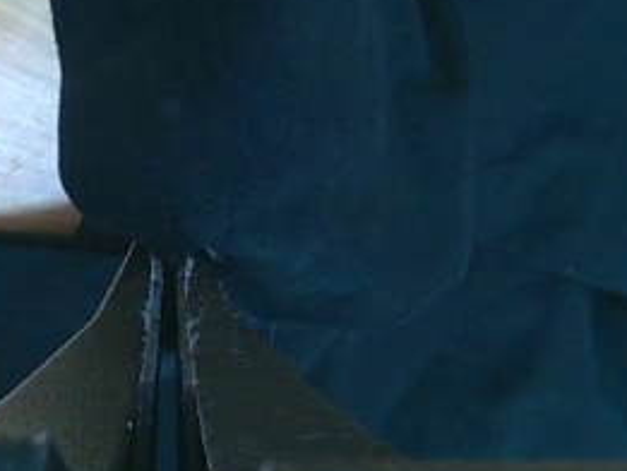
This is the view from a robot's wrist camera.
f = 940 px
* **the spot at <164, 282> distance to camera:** 12.7 cm
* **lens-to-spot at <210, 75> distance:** 14.5 cm
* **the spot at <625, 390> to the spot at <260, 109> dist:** 20.3 cm
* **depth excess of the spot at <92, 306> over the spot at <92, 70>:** 8.8 cm
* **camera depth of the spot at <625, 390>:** 30.8 cm
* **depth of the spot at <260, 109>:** 14.6 cm
